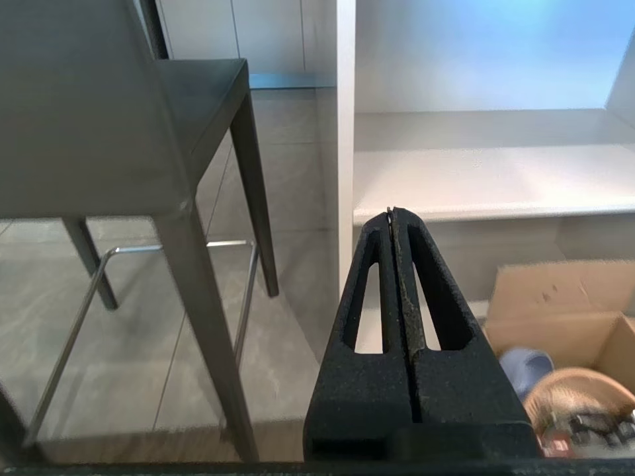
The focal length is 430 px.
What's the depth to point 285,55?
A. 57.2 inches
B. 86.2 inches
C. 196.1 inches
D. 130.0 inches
B.
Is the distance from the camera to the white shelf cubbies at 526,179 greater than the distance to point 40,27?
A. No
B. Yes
B.
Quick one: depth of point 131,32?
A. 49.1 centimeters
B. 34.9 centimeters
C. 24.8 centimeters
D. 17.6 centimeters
B.
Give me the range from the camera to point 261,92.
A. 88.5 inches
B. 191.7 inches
A.
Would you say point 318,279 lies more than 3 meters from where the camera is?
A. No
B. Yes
A.
